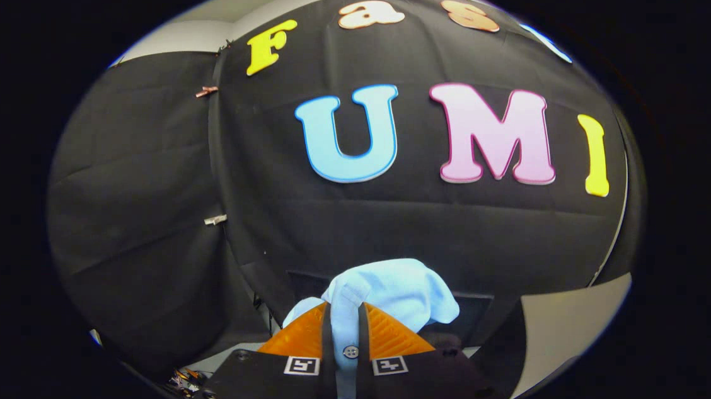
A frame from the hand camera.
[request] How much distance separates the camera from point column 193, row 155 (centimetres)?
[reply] 68.4 cm
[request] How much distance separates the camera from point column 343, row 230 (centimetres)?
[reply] 65.7 cm
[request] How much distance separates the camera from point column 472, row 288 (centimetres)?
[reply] 53.3 cm
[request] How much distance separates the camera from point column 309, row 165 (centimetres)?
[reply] 64.6 cm
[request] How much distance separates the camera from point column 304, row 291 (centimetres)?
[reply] 80.7 cm
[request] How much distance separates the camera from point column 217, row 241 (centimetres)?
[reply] 78.8 cm
